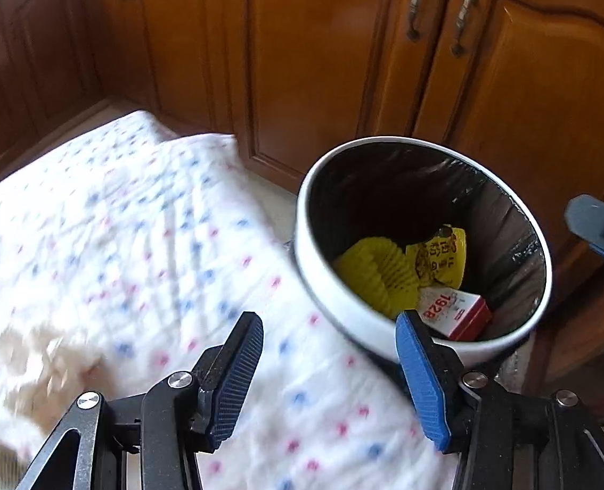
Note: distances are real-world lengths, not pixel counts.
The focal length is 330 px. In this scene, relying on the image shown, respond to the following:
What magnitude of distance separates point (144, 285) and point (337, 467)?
169 mm

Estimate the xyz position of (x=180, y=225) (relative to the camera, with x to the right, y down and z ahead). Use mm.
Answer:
(-94, -14, 242)

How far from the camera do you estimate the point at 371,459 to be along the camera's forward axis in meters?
0.147

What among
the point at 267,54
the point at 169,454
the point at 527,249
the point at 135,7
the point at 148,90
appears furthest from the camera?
the point at 148,90

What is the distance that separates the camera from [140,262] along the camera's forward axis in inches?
8.71

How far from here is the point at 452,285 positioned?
0.291m

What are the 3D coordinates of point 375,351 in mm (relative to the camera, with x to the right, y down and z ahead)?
(42, 62, 180)

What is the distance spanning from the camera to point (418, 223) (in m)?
0.318

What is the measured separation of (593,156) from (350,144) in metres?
0.412

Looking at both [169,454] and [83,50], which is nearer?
[169,454]

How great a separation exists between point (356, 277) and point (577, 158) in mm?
418

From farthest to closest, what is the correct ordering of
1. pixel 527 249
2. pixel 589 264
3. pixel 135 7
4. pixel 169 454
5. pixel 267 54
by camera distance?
pixel 135 7, pixel 267 54, pixel 589 264, pixel 527 249, pixel 169 454

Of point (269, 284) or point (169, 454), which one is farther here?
point (269, 284)

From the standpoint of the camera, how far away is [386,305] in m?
0.265

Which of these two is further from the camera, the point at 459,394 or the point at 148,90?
the point at 148,90

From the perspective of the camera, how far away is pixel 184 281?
0.700 feet

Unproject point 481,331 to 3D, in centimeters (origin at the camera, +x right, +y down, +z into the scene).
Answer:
(15.8, 7.9, 25.5)

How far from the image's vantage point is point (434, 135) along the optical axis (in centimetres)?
50.7

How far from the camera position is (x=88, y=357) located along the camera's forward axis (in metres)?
0.159

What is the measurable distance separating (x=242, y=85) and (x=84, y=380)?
70.7 cm

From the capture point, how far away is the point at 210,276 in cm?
21.5

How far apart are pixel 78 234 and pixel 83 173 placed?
0.193m
